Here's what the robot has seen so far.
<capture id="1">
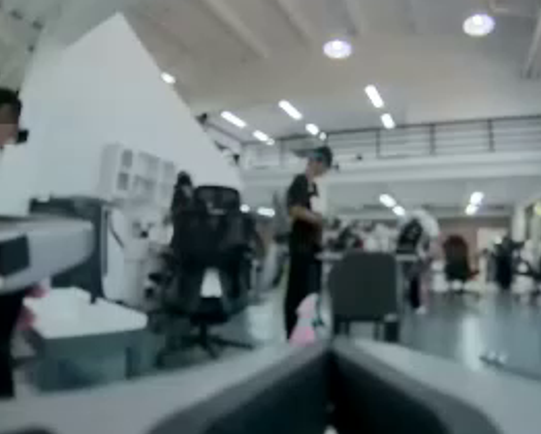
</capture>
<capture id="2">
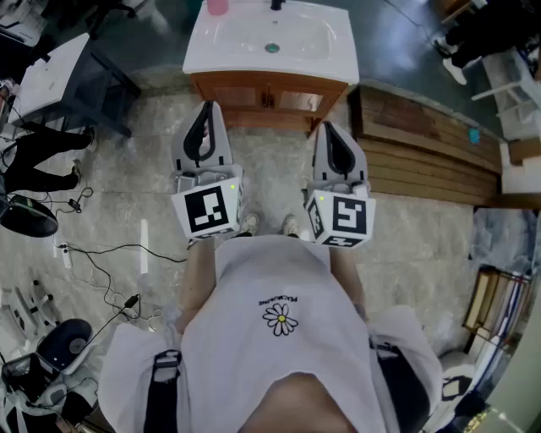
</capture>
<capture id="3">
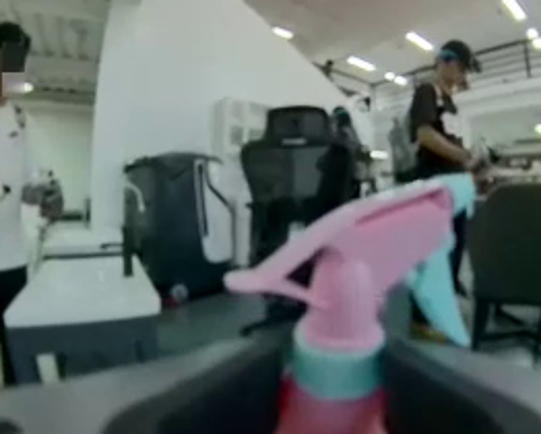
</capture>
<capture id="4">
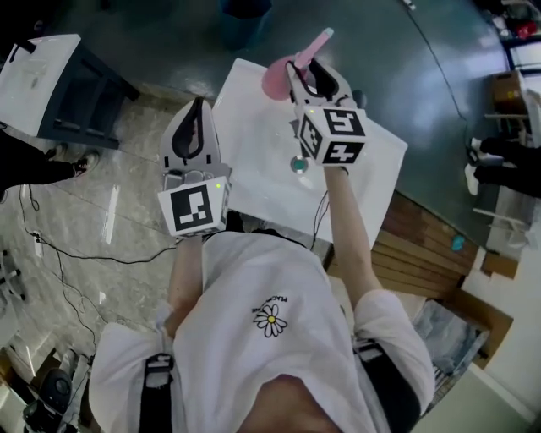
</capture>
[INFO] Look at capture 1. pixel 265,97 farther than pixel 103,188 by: 13.5 ft
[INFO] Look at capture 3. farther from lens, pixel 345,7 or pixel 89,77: pixel 345,7
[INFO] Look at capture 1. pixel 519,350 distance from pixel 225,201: 8.3 ft
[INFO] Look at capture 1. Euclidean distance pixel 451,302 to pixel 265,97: 21.1 ft
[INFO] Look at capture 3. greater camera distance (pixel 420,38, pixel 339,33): pixel 339,33
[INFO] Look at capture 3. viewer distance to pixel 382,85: 22.4 ft
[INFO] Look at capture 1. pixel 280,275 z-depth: 8.0 ft
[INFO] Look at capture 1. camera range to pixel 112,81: 12.2 ft
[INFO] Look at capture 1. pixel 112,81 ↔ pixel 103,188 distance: 4.5 ft
